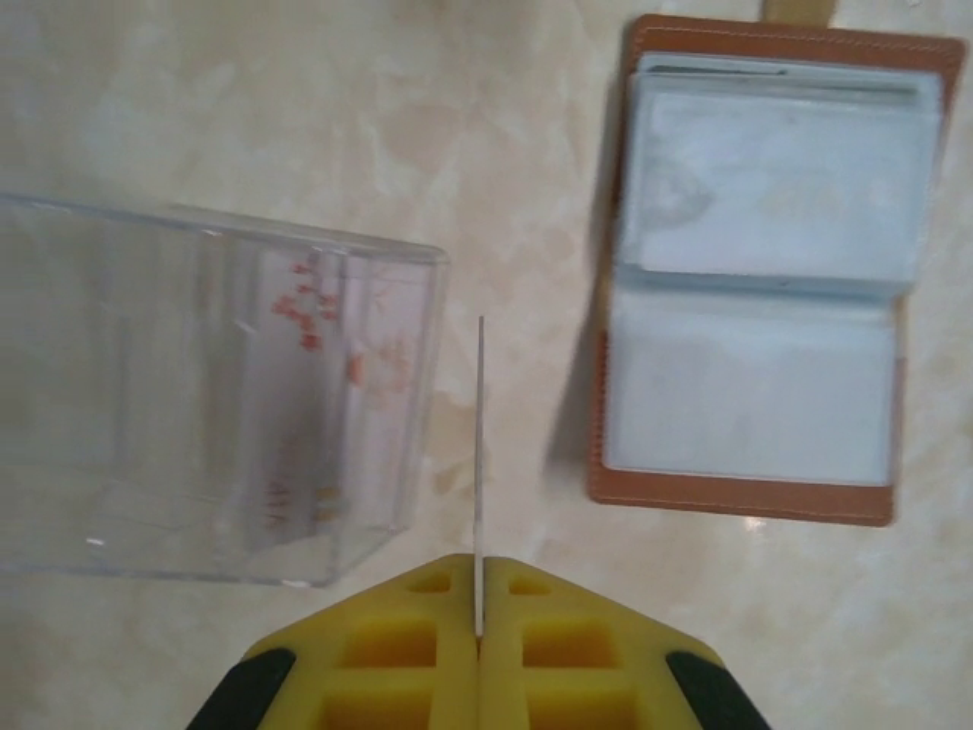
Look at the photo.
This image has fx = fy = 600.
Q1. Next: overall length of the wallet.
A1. 155 millimeters

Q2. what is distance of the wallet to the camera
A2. 186 millimeters

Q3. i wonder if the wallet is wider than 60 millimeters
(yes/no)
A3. yes

